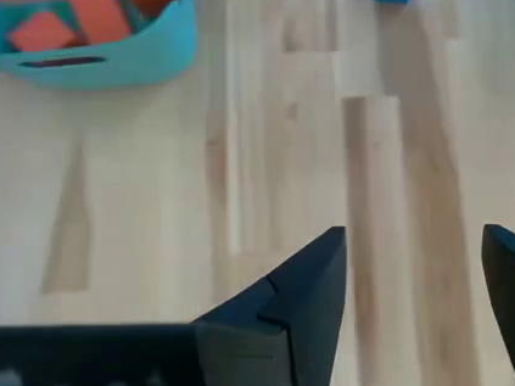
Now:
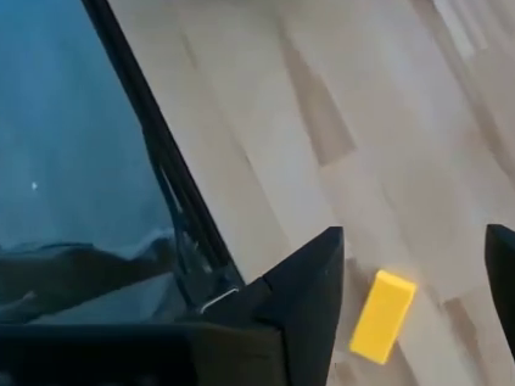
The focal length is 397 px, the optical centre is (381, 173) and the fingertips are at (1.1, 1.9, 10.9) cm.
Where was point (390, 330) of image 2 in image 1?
out of view
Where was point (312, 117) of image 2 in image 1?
[62, 242]
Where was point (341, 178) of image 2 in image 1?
[60, 308]
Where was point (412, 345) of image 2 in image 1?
out of view
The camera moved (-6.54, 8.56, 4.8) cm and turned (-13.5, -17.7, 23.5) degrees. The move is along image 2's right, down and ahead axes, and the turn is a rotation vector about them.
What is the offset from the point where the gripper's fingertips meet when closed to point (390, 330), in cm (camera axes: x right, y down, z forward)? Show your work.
Match in image 1: out of view, so can't triangulate
Depth ≈ 27.9 cm
Right of the camera = (x − centre x) × depth ÷ focal length = (390 − 381) × 27.9 ÷ 397 = 0.6 cm
Down from the camera = (y − centre y) × depth ÷ focal length = (330 − 173) × 27.9 ÷ 397 = 11.0 cm
Offset = (right, down, depth) − fingertips = (0.6, 11.0, 27.9) − (1.1, 1.9, 10.9) = (-0.5, 9.1, 17.0) cm
Would closing now pinch that exact spot? no
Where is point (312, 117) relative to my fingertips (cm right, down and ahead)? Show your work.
Match in image 1: (62, 242)
Lens distortion: small
With the camera's turn undone = (62, 242) rotated by (13.5, 17.7, -23.5) degrees = (258, 223)
Disparity in y = 223 − 117 = 106 px
Pixels from centre = 223 − 173 = 50 px
Depth = (focal length × move down − pixels from centre × move ahead) ÷ disparity = (397 × 8.56 − 50 × 4.8) ÷ 106 = (3398.32 − 240) ÷ 106 = 3158.32 ÷ 106 = 29.8 cm
Right of the camera = (x − centre x) × depth ÷ focal length = (312 − 381) × 29.8 ÷ 397 = -5.2 cm
Down from the camera = (y − centre y) × depth ÷ focal length = (117 − 173) × 29.8 ÷ 397 = -4.2 cm
Offset = (right, down, depth) − fingertips = (-5.2, -4.2, 29.8) − (1.1, 1.9, 10.9) = (-6.3, -6.1, 18.9) cm
Would closing now pinch that exact spot? no
